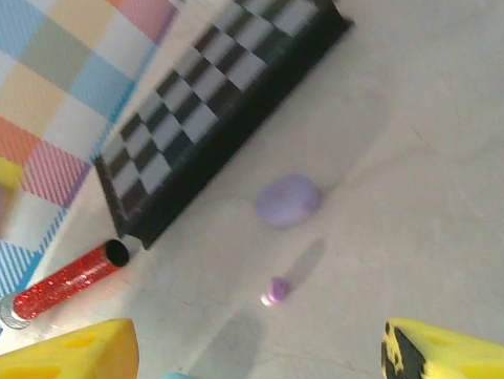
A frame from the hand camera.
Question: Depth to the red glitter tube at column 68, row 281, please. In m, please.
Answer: Approx. 0.519 m.

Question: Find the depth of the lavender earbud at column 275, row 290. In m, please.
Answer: Approx. 0.351 m.

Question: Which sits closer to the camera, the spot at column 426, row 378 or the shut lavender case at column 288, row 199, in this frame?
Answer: The spot at column 426, row 378.

